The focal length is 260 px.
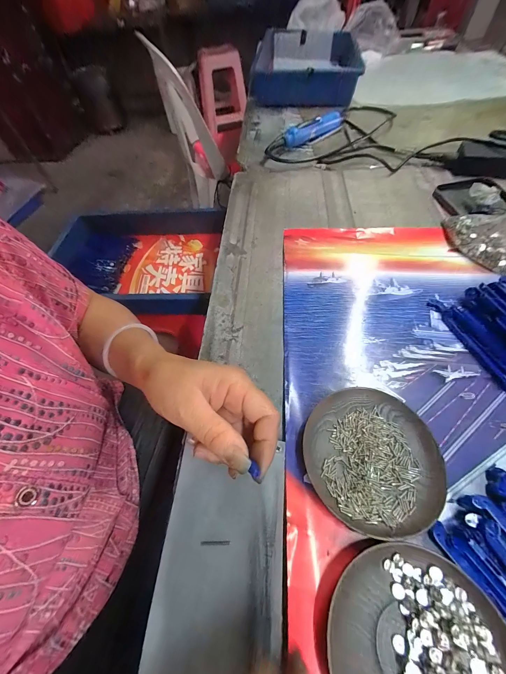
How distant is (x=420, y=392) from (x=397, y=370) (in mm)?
30

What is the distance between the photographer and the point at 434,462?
0.23 m

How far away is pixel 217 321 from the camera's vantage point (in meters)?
0.33

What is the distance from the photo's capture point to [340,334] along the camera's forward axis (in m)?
0.31

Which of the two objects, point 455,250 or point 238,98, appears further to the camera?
point 238,98

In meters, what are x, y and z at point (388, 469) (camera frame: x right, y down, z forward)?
(0.118, 0.117, 0.229)

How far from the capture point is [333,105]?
0.69 m

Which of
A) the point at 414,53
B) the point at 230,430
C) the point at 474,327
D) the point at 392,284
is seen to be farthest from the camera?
the point at 414,53

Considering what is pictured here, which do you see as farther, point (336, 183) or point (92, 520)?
point (336, 183)

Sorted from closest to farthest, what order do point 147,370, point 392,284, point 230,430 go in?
point 230,430 → point 147,370 → point 392,284

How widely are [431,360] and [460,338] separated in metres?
0.05

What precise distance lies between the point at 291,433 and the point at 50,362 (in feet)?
0.75

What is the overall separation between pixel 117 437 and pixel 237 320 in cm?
20.6

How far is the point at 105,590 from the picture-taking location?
0.25 m

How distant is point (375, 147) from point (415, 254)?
1.088 feet

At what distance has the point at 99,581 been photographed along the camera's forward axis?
245 mm

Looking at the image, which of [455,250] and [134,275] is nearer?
[455,250]

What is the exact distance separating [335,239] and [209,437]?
1.181 feet

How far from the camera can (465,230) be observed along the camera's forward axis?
1.247 ft

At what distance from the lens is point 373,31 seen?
91.3 cm

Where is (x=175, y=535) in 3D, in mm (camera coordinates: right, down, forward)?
(-62, 159, 209)

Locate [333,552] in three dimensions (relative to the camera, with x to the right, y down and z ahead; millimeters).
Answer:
(64, 170, 205)

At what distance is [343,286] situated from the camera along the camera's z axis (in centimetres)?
35.4
